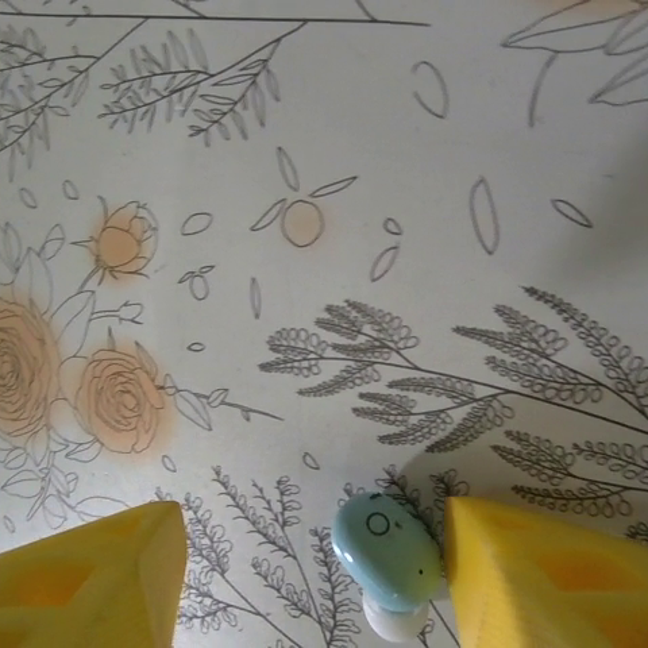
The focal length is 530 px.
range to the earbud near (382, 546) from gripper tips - 1.3cm.
